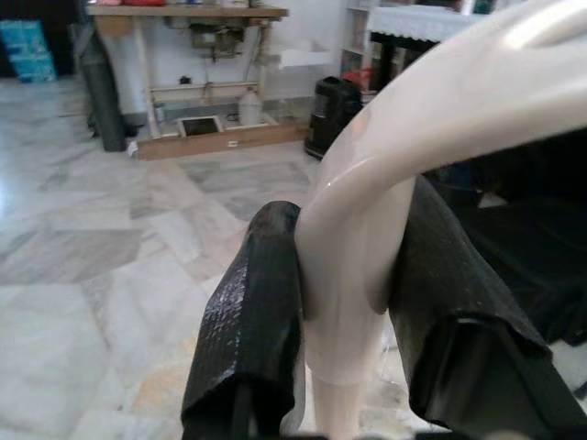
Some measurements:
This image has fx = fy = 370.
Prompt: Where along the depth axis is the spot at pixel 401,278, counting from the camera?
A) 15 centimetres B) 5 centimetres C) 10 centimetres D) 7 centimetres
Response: D) 7 centimetres

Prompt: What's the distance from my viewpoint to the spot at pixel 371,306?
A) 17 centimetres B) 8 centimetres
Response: B) 8 centimetres

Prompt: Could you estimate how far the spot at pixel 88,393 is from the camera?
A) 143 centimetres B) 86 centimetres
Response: B) 86 centimetres

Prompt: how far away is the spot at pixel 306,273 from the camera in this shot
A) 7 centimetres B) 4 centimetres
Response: A) 7 centimetres

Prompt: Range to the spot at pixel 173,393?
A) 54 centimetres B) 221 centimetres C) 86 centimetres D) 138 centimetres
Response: C) 86 centimetres

